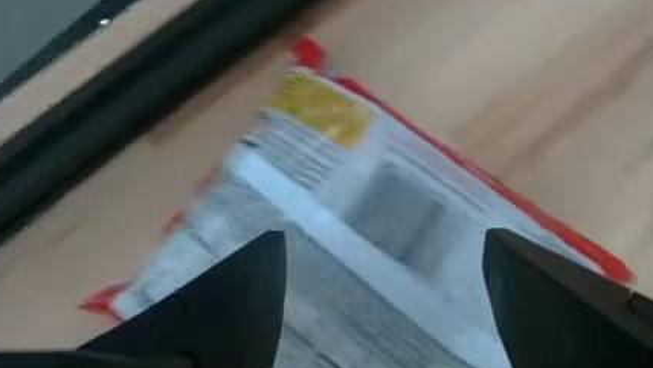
Query: Estimate how far from the lens the spot at 426,130 is. Give it in cm. Leave out the unit.
Result: 17.8
Query: Let me check the distance from the spot at 301,158 to the spot at 490,237. Give it in cm. Leave out the unit.
Result: 5.7
Query: Determine the distance from the spot at 507,87 to the spot at 426,130. Give it in cm. Leave out the unit.
Result: 3.5
Query: In terms of distance from the camera, by what margin does the spot at 366,45 exceed the spot at 362,281? Give it in cm. Leave out the unit.
Result: 6.0
Query: Give me the depth of the spot at 301,158. Give it in cm. Leave out the unit.
Result: 13.9
Query: Is the spot at 507,87 nearer the camera than the spot at 490,237, or is it the reverse?
Result: spot at 490,237
Query: How far are the spot at 366,45 and the spot at 362,281 from each other? Give it in cm. Leave out the unit.
Result: 9.8
Query: So how far away from us is the spot at 313,151 in this picture? Give it in cm. Leave out the unit.
Result: 13.9
